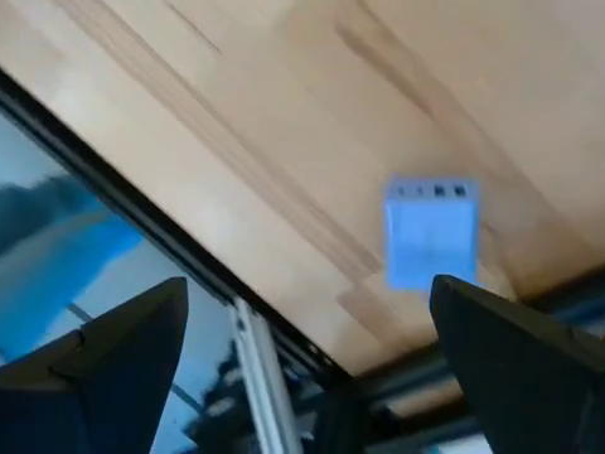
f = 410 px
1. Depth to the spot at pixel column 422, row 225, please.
It's roughly 8.4 inches from the lens.
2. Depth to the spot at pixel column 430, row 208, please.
It's roughly 8.2 inches from the lens.
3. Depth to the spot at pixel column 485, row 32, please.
It's roughly 7.2 inches from the lens.
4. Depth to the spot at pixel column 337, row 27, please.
It's roughly 7.8 inches from the lens.
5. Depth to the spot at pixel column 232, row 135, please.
It's roughly 9.6 inches from the lens.
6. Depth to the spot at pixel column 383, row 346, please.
It's roughly 11.8 inches from the lens.
